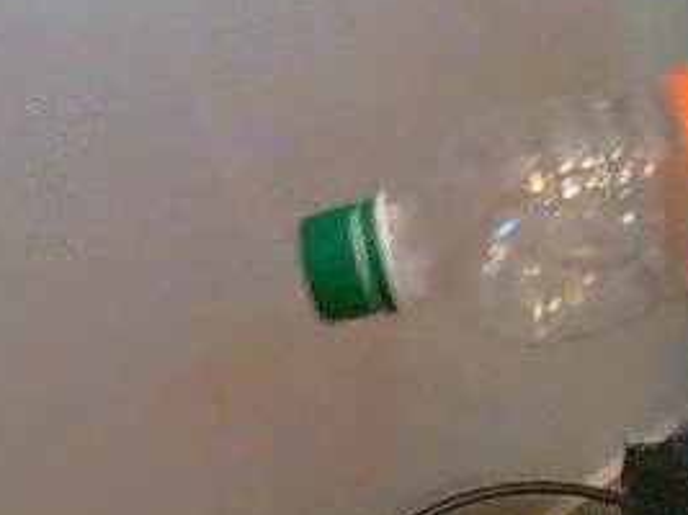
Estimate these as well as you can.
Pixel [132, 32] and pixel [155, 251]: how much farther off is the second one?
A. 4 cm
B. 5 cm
B. 5 cm

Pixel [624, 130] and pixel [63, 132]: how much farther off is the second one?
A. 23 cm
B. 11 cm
B. 11 cm

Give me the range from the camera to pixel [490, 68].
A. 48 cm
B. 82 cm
A. 48 cm

